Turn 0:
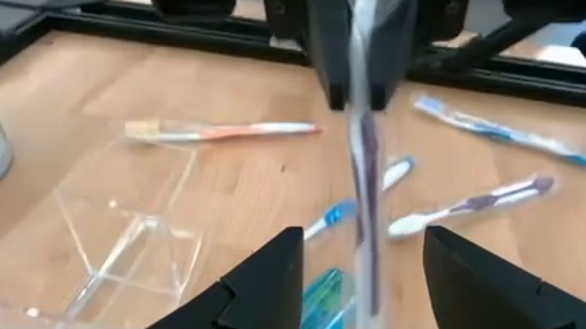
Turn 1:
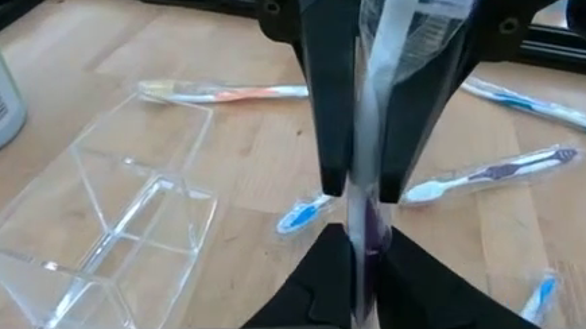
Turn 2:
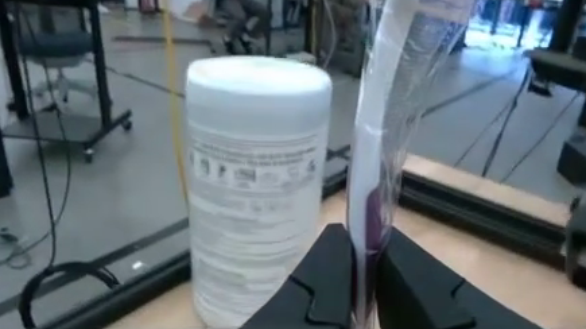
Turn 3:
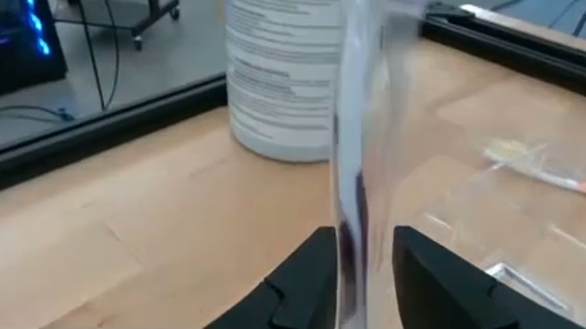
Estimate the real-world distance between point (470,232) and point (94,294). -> 20.8 cm
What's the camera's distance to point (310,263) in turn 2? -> 8.3 cm
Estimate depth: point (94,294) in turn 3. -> 21.8 cm
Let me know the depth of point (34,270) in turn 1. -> 27.8 cm
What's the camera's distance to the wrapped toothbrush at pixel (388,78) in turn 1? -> 8.1 cm
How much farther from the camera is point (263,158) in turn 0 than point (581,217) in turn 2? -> 21.4 cm
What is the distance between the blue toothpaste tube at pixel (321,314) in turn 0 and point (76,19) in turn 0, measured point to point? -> 48.3 cm
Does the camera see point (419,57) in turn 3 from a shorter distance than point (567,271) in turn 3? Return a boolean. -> false
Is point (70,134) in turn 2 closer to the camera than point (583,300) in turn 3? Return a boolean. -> false
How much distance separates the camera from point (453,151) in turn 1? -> 37.6 cm
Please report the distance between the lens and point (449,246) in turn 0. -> 9.0 cm
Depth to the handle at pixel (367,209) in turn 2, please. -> 8.9 cm
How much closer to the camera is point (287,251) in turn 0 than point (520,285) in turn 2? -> 35.1 cm
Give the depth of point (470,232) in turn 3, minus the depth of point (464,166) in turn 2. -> -253.4 cm
